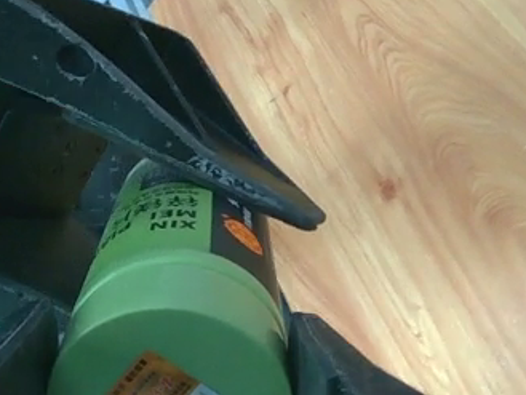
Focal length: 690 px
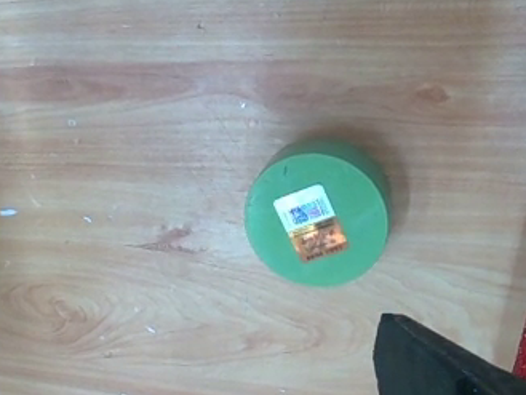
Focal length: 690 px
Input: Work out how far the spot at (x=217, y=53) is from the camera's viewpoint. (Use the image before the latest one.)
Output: Approximately 631 mm.
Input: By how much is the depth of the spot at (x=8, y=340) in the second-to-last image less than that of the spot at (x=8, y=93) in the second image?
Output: 152 mm.
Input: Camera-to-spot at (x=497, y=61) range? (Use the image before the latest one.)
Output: Approximately 443 mm.
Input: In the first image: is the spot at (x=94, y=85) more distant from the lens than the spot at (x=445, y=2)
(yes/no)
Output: No.
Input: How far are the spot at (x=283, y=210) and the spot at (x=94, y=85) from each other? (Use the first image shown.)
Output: Approximately 60 mm.
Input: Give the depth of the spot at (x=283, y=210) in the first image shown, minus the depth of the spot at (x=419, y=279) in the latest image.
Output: -63 mm.
